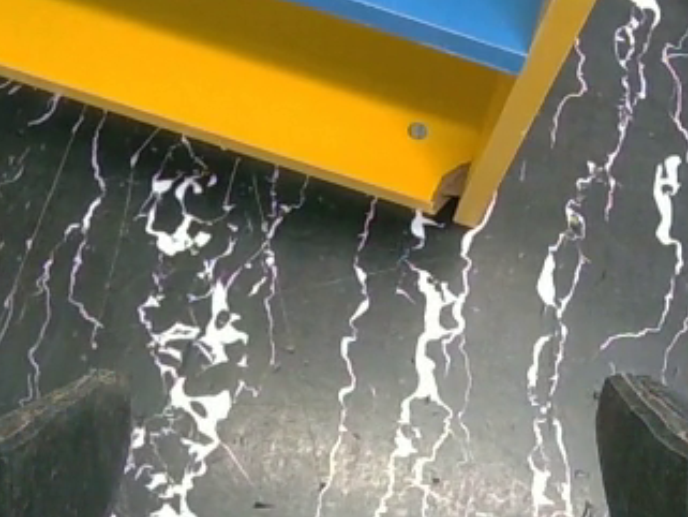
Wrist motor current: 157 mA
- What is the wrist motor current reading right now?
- The wrist motor current is 157 mA.
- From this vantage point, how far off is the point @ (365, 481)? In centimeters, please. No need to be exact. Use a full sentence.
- Along the camera's viewing axis, the point @ (365, 481) is 37 centimeters out.
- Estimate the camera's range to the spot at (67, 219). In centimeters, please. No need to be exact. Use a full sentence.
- The distance between the lens and the spot at (67, 219) is 41 centimeters.
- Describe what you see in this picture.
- Part of a yellow and blue piece of furniture or box, with a chipped corner, is on a dark surface covered in jagged white streaks, and two dark gripper fingers show at the bottom corners.
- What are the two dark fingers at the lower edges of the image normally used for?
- Gripping and holding objects.
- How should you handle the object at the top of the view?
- Grip it by a sound edge and avoid putting pressure on its chipped corner.
